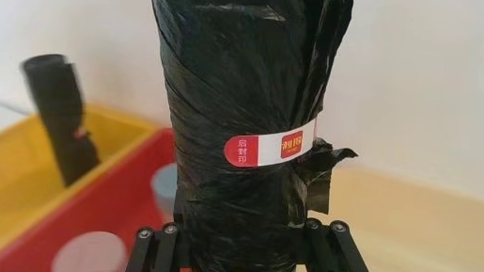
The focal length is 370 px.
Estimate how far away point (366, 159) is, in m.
0.33
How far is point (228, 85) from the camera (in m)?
0.09
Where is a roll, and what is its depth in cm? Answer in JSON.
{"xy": [259, 33], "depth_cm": 8.1}
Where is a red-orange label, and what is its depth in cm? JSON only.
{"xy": [269, 147], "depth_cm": 9.9}
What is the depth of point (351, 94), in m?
0.30
